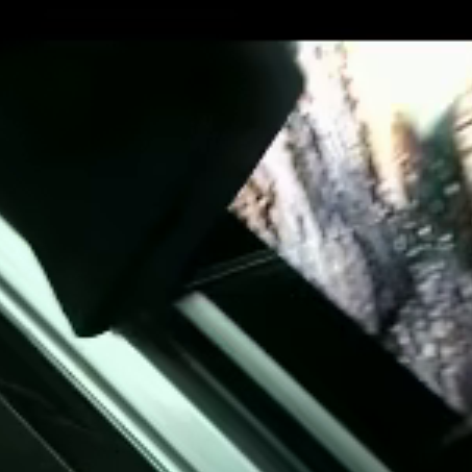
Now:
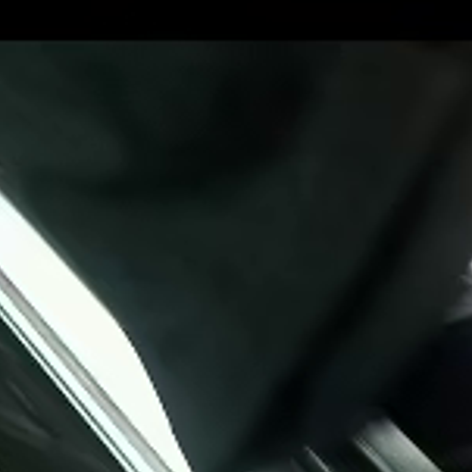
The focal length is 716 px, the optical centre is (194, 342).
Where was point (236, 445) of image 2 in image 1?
[103, 311]
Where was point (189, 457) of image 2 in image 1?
[71, 325]
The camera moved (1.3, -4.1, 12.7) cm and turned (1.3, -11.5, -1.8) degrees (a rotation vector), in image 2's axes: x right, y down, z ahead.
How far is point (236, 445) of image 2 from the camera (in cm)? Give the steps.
Match in image 1: (103, 311)
Lens distortion: small
Corrected for the turn = (103, 311) rotated by (-1.3, 11.5, 1.8) degrees = (248, 327)
Shift in y = 327 − 445 = -118 px
Pixels from centre = 327 − 342 = -15 px
Depth = (focal length × move down − pixels from centre × move ahead) ÷ shift = (716 × (-4.1) − (-15) × 12.7) ÷ (-118) = (-2935.6 − (-190.5)) ÷ (-118) = -2745.1 ÷ (-118) = 23.3 cm
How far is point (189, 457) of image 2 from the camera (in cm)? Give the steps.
Match in image 1: (71, 325)
Lens distortion: small
Corrected for the turn = (71, 325) rotated by (-1.3, 11.5, 1.8) degrees = (216, 340)
Shift in y = 340 − 457 = -117 px
Pixels from centre = 340 − 342 = -2 px
Depth = (focal length × move down − pixels from centre × move ahead) ÷ shift = (716 × (-4.1) − (-2) × 12.7) ÷ (-117) = (-2935.6 − (-25.4)) ÷ (-117) = -2910.2 ÷ (-117) = 24.9 cm
